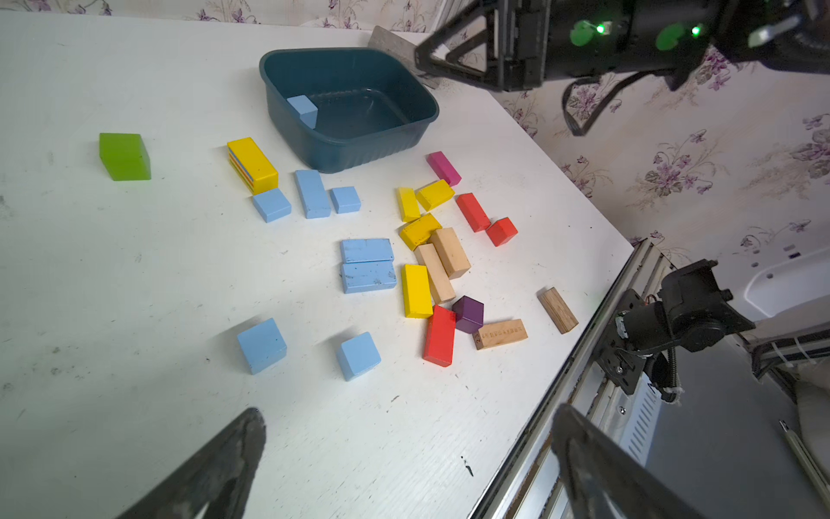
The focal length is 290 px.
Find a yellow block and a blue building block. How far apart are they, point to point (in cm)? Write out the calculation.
Yellow block: at (249, 161), depth: about 32.6 cm
Blue building block: at (359, 357), depth: about 26.9 cm
Offset in the image plane: about 23.0 cm
Depth offset = 32.6 - 26.9 = 5.7 cm
Total distance = sqrt(offset in the image plane^2 + depth offset^2) = sqrt(23.0^2 + 5.7^2) = 23.7 cm
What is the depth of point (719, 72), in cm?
51.3
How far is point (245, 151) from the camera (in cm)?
33.0
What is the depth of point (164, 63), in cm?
38.1
